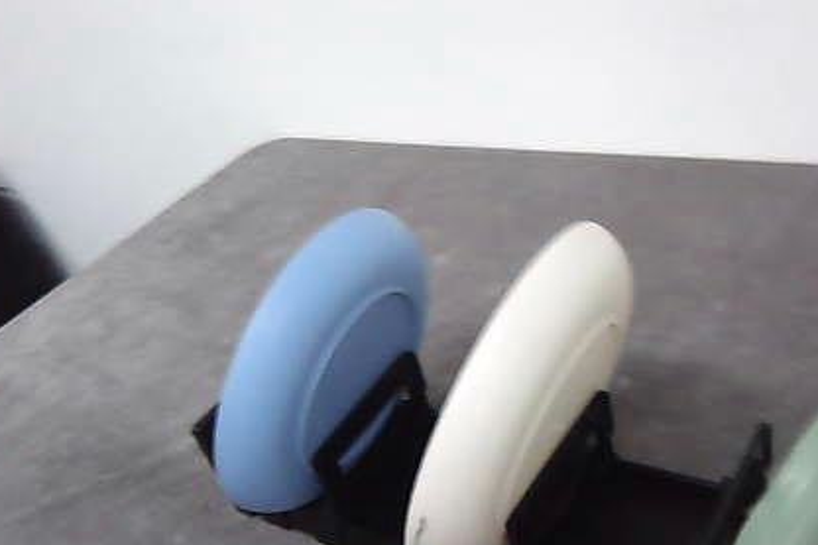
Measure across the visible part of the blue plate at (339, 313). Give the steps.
True span: about 18.5 cm
Opposite edges: (226, 493), (404, 226)
Span in the image = sqrt((404 - 226)^2 + (493 - 226)^2) = 321 px
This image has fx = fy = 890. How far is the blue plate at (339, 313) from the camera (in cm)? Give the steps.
Depth = focal length * true span / span in the image = 890 * 18.5 / 321 = 51.3 cm
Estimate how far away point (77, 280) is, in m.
0.981
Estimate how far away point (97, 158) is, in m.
1.435
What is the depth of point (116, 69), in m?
1.245
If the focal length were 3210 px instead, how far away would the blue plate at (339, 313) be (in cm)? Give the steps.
Depth = focal length * true span / span in the image = 3210 * 18.5 / 321 = 185.0 cm
